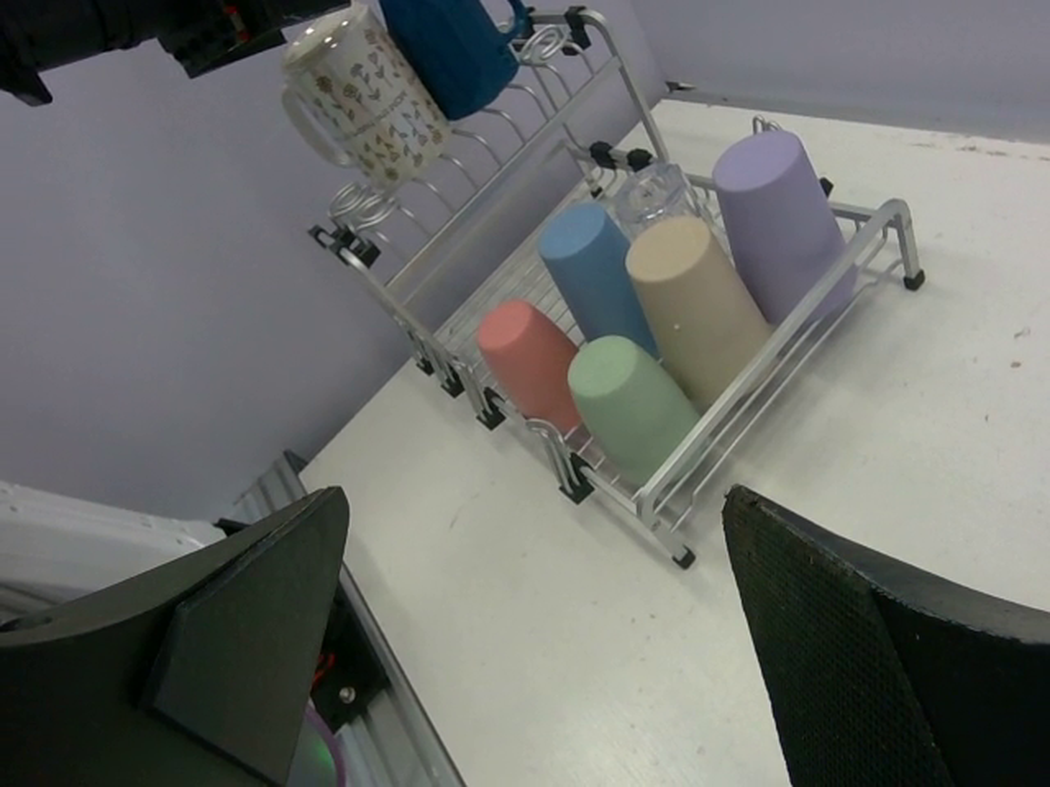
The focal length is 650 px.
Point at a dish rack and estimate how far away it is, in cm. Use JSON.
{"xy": [363, 238], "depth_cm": 53.2}
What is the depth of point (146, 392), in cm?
72.5
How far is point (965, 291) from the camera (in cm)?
49.4
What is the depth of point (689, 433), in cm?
43.1
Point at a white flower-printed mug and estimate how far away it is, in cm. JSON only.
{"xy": [355, 99], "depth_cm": 48.6}
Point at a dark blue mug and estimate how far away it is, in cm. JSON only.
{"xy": [461, 56], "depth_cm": 52.1}
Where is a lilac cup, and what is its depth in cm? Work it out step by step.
Position in the image: (781, 228)
Opposite edges: (742, 141), (806, 292)
Size in the image = √((806 - 742)² + (292 - 141)²) = 164 px
Physical size ≈ 11.7 cm
Distance from the camera = focal length · physical size / size in the image = 650 · 11.7 / 164 = 46.4 cm
